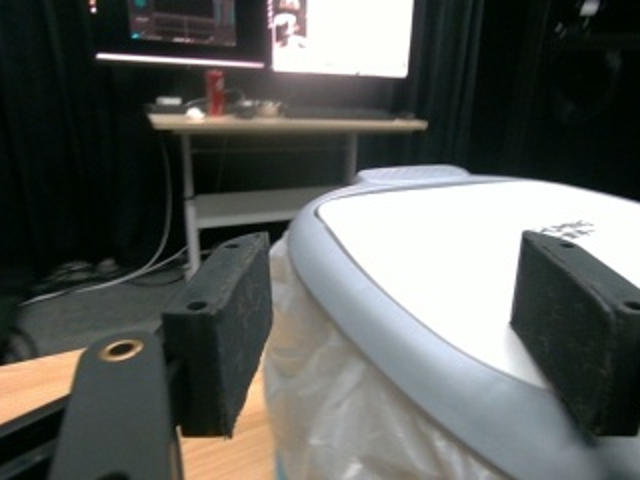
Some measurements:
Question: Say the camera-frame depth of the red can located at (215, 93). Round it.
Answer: 1.5 m

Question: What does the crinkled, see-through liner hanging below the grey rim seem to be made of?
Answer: It seems to be made of thin plastic.

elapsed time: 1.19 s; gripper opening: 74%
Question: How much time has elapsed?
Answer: The elapsed time is 1.19 s.

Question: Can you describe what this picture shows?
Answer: A black gripper is close to a bin-like container with a white lid, a grey rim and a plastic liner, with a desk, a red can and two lit screens in front of dark curtains behind it.

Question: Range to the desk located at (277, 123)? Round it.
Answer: 1.5 m

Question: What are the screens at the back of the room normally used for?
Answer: They are normally used for displaying images and information from a computer.

